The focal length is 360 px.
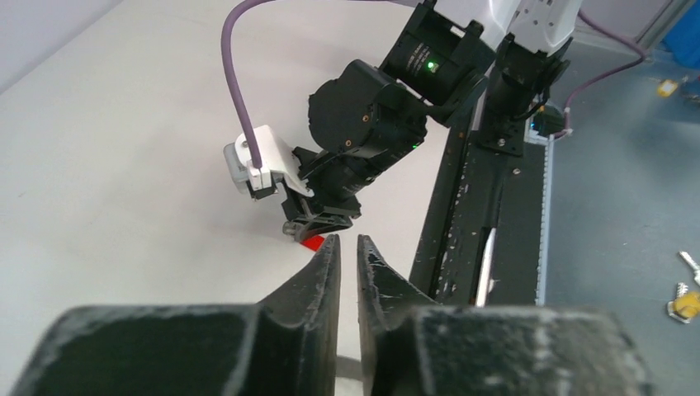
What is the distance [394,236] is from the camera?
0.47 meters

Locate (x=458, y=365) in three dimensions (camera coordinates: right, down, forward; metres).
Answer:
(0.009, 0.015, 0.031)

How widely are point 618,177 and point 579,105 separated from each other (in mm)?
155

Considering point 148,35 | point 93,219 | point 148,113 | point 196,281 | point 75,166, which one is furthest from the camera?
point 148,35

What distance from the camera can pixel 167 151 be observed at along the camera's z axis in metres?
0.52

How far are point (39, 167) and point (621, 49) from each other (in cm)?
104.7

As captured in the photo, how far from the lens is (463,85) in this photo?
0.29 metres

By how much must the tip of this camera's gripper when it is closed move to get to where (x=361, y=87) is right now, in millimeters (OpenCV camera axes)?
(9, -98, 105)

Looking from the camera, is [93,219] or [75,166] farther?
[75,166]

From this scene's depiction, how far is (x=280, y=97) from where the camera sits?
59.3 centimetres

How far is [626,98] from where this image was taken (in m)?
0.63

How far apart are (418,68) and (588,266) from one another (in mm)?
356

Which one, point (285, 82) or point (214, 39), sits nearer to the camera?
point (285, 82)

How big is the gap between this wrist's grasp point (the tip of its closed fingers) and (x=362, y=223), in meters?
0.33

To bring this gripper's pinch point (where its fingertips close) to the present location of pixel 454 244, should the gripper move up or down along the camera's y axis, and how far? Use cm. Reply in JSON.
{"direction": "down", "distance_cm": 4.2}

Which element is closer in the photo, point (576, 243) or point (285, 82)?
point (576, 243)

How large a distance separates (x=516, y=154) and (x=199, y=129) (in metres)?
0.49

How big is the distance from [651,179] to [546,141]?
160mm

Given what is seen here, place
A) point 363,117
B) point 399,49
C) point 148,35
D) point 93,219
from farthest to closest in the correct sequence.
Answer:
point 148,35 → point 93,219 → point 399,49 → point 363,117

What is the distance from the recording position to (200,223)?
1.522ft

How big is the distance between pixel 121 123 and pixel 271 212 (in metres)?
0.29

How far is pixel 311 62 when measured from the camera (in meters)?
0.64

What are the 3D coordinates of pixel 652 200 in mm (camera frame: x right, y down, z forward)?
(441, 2, 515)

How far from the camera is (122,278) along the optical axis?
0.42m

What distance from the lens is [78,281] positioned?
41.8 centimetres

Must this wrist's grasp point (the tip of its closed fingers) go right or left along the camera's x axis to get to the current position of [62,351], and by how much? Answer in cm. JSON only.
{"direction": "left", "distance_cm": 2.5}

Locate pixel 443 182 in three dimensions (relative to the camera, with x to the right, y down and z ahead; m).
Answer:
(0.136, -0.025, 0.525)
